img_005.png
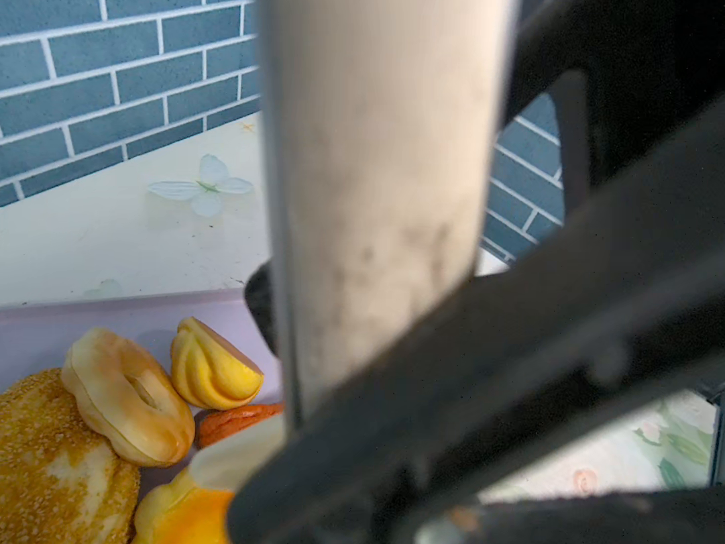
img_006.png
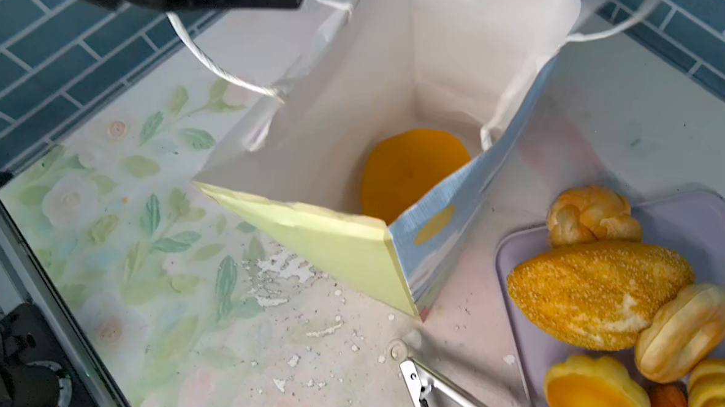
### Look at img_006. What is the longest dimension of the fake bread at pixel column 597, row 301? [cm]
approx. 14.5 cm

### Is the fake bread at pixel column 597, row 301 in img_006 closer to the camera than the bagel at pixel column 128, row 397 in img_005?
no

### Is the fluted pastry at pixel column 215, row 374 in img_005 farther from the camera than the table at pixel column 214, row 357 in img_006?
no

